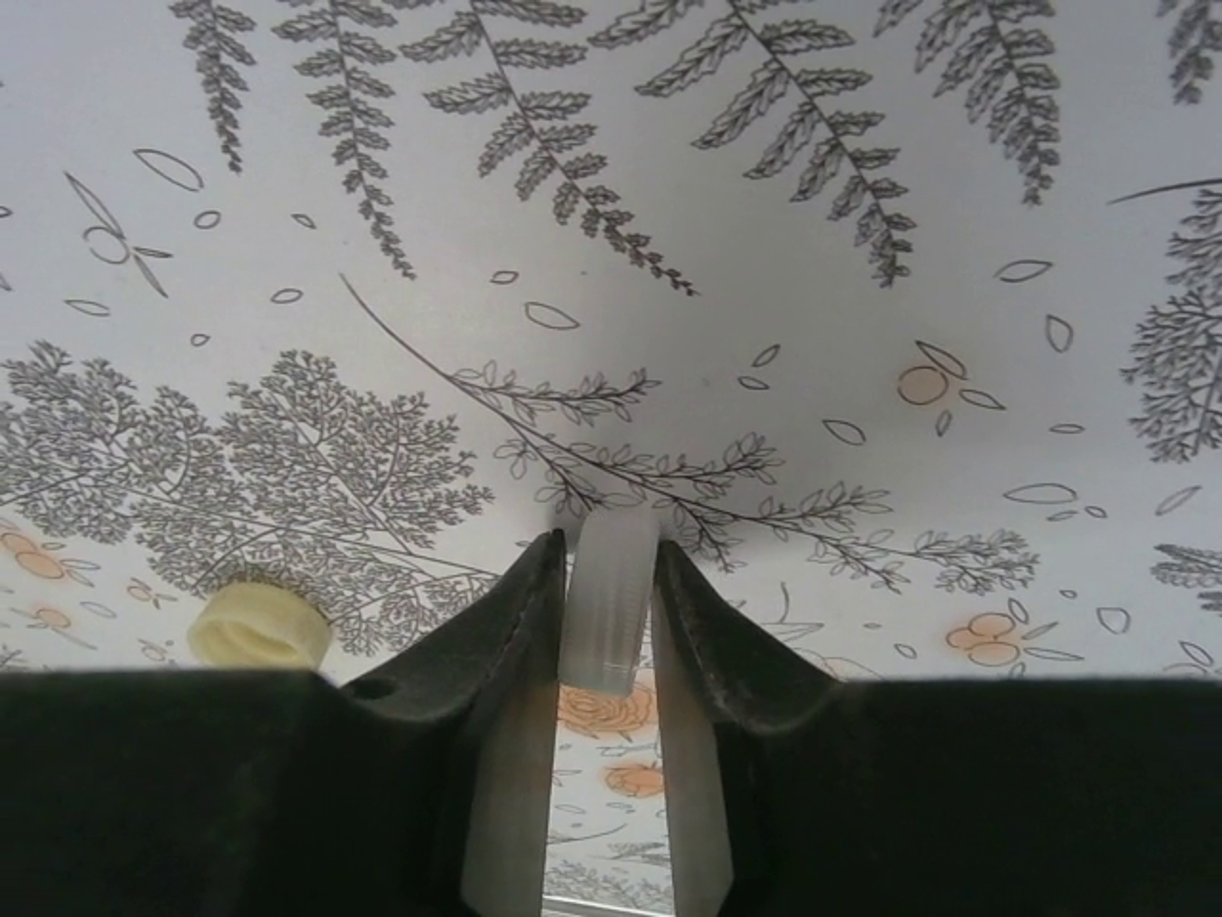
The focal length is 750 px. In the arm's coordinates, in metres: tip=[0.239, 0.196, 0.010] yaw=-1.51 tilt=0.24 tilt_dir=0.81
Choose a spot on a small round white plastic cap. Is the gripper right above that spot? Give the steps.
Small round white plastic cap: pixel (611, 608)
Going straight down, the gripper lands at: (606, 552)
Error right in the picture ≈ 0.004 m
Error up in the picture ≈ 0.002 m
Picture right, in the arm's axes = (cos(yaw), sin(yaw)) = (cos(-1.51), sin(-1.51)) = (0.061, -0.998)
Picture up, in the arm's axes = (-sin(yaw), cos(yaw)) = (0.998, 0.061)
Move = error right × picture right + error up × picture up = 0.004 × (0.061, -0.998) + 0.002 × (0.998, 0.061) = (0.002, -0.004) m
Goal = tip + move = (0.239, 0.196) + (0.002, -0.004) = (0.241, 0.192) m
Distance to move = √(0.002² + (-0.004)²) = 0.004 m
Lined up (within 0.02 m)? 0.004 < 0.02, so yes
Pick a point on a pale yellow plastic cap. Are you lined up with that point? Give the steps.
Pale yellow plastic cap: pixel (258, 623)
Going straight down, the gripper lands at: (606, 552)
Error right in the picture ≈ -0.079 m
Error up in the picture ≈ -0.028 m
Picture right, in the arm's axes = (cos(yaw), sin(yaw)) = (cos(-1.51), sin(-1.51)) = (0.061, -0.998)
Picture up, in the arm's axes = (-sin(yaw), cos(yaw)) = (0.998, 0.061)
Move = error right × picture right + error up × picture up = -0.079 × (0.061, -0.998) + (-0.028) × (0.998, 0.061) = (-0.033, 0.077) m
Goal = tip + move = (0.239, 0.196) + (-0.033, 0.077) = (0.206, 0.273) m
Distance to move = √((-0.033)² + 0.077²) = 0.084 m
Lined up (within 0.02 m)? 0.084 ≥ 0.02, so no
